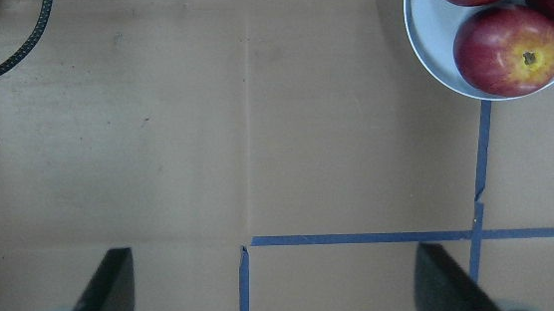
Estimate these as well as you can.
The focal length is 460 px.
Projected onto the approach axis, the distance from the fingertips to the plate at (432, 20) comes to 277 mm.
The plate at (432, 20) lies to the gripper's right.
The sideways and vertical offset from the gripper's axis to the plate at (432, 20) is 165 mm right and 95 mm up.
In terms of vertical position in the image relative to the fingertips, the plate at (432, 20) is further up.
